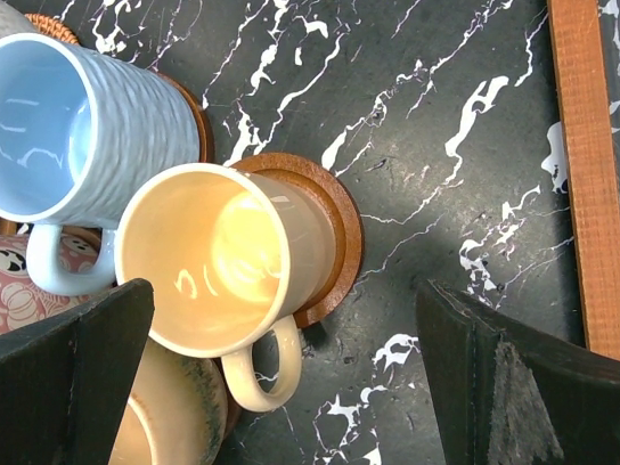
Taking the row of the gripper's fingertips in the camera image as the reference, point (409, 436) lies below it.
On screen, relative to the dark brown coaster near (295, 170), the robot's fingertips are lower.
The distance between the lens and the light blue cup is 0.27 m.
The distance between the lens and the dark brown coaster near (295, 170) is 0.27 m.
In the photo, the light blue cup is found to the left of the gripper.
